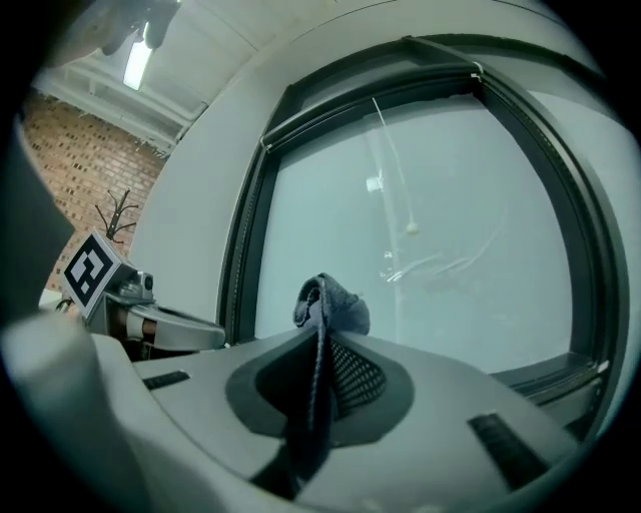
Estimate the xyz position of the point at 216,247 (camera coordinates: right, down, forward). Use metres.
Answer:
(-0.348, -0.022, 0.442)

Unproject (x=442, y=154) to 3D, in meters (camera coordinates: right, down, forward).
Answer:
(0.270, -0.225, 0.248)

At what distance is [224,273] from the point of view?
1.383 ft

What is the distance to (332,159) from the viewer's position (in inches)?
16.47

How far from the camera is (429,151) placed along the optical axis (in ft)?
0.873

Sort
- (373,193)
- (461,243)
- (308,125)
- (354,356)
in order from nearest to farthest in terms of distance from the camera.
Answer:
(354,356), (461,243), (373,193), (308,125)

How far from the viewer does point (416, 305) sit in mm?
231

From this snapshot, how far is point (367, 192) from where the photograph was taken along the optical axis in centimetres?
33.2

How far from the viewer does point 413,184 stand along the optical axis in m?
0.277

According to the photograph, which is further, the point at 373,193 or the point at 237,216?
the point at 237,216

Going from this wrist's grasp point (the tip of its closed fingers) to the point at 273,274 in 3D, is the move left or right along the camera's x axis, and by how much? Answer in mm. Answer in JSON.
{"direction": "left", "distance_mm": 134}

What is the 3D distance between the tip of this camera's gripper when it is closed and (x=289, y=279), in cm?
29.9

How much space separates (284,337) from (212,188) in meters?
0.576

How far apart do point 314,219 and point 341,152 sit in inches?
9.06

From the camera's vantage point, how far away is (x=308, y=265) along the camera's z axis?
0.372m

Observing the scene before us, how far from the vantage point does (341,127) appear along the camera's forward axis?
438 millimetres

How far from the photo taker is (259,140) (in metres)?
0.580

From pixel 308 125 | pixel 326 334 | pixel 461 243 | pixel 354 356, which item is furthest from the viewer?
pixel 308 125

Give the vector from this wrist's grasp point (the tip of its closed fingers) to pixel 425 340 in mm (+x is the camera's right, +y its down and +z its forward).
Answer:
(183, 93, 102)

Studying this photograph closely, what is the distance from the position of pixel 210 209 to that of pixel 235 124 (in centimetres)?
43.4

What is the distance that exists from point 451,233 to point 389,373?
0.280 m

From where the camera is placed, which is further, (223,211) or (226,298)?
(223,211)

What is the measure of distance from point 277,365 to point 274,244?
0.423 metres

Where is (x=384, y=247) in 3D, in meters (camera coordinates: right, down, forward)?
(0.122, -0.013, 0.285)

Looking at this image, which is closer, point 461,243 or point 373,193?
point 461,243

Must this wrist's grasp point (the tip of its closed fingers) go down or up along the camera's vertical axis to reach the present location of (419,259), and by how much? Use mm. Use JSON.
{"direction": "up", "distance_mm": 45}

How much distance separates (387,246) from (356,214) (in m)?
0.105
